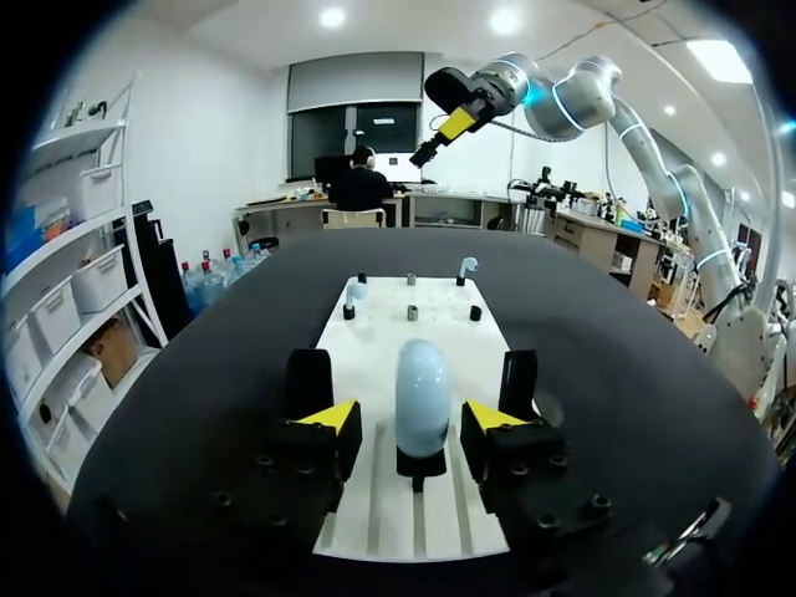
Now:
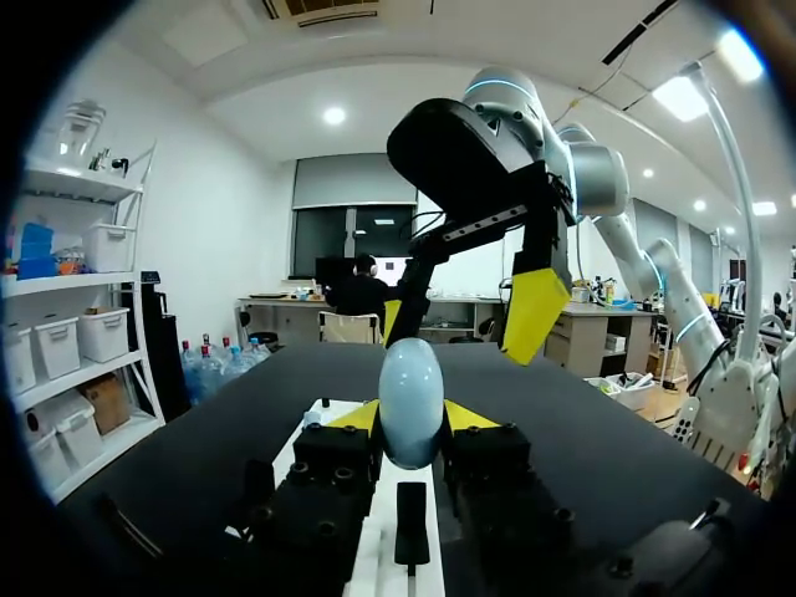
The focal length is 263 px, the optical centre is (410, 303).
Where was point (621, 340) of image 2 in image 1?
[627, 260]
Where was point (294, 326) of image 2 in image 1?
[295, 228]
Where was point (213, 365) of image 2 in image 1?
[215, 279]
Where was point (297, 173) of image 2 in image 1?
[291, 77]
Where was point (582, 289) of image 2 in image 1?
[591, 202]
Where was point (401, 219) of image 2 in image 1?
[403, 117]
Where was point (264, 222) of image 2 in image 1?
[257, 129]
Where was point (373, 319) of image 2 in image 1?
[379, 213]
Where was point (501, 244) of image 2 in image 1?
[510, 145]
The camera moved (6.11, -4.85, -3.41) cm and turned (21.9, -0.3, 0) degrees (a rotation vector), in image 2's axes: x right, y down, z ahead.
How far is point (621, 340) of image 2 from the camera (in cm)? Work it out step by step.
Match in image 1: (627, 260)
Lens distortion: too large to triangulate
Depth ≈ 154.2 cm
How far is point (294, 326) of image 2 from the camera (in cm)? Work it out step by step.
Match in image 1: (295, 228)
Lens distortion: too large to triangulate
Depth ≈ 268.9 cm
